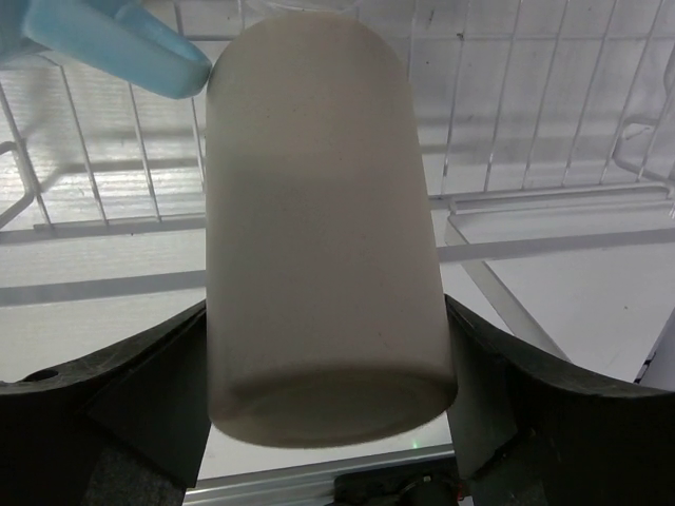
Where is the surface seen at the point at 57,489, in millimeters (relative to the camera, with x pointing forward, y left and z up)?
(67, 47, -39)

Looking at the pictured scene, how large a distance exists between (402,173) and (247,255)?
0.163ft

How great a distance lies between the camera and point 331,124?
0.114 meters

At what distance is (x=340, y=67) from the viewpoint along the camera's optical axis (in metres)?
0.125

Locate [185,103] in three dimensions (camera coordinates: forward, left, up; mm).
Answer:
(231, 90, 82)

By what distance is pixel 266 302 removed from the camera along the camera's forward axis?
9.4cm

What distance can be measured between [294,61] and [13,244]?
0.562 ft

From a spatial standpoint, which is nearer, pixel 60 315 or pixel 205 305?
pixel 205 305

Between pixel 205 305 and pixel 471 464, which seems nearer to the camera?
pixel 471 464

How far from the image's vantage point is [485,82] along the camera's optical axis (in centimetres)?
25.5

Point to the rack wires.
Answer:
(534, 127)

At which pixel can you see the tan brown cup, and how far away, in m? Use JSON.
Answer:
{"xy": [322, 232], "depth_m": 0.100}

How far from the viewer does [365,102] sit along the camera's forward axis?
12.2 centimetres

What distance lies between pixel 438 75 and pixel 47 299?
23.0 centimetres

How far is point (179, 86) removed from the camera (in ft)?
0.451

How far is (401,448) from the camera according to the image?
43.6 centimetres

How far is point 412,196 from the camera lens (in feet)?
0.387

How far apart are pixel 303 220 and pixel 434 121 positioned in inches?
7.47
